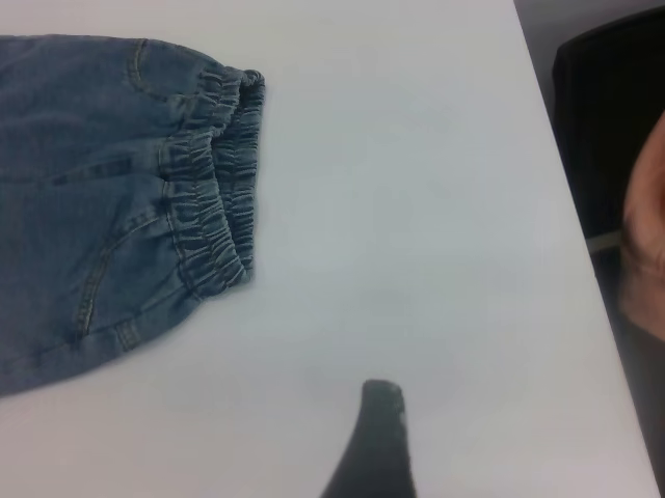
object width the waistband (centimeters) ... 7.1
